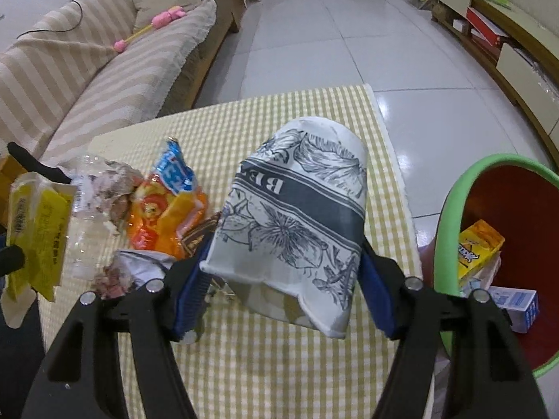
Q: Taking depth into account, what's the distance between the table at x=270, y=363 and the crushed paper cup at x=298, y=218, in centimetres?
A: 15.1 cm
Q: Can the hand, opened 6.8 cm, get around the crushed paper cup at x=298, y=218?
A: yes
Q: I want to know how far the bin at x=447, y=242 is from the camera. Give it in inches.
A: 6.0 in
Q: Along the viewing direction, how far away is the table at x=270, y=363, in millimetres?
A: 154 mm
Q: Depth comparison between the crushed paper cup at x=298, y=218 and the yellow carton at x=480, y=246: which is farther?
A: the yellow carton
